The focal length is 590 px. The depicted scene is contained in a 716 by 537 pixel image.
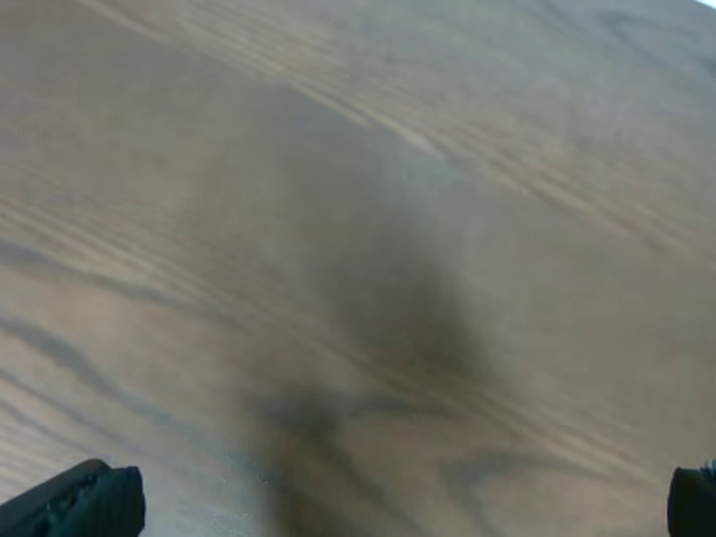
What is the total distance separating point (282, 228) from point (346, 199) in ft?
0.162

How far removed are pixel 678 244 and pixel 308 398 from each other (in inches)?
11.97

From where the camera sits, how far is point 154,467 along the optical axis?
0.311 meters

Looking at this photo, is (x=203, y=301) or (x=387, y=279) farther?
(x=387, y=279)

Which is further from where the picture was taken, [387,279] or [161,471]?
[387,279]

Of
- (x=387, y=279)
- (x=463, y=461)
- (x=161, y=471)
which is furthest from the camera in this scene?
(x=387, y=279)

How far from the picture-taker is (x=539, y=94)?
489mm

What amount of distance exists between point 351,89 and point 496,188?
0.136 meters

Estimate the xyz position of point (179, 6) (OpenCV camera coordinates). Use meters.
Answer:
(-0.138, -0.204, 0.477)

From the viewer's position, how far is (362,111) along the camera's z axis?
45.1 cm

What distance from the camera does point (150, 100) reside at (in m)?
0.427

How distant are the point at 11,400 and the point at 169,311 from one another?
0.089m

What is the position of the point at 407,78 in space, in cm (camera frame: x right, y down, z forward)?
(4.1, -15.2, 47.6)

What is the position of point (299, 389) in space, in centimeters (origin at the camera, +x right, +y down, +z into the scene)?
(-3.3, 7.0, 34.0)

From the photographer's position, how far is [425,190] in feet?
1.385

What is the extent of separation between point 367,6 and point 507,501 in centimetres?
41.1

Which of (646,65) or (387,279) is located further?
(646,65)

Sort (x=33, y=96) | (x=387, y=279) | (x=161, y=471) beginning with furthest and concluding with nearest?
(x=33, y=96), (x=387, y=279), (x=161, y=471)

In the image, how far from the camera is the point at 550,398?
357 millimetres

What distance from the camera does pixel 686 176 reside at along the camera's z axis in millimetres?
468

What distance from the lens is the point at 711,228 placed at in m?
0.444

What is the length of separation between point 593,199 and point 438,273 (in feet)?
0.490

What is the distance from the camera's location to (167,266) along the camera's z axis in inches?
14.44
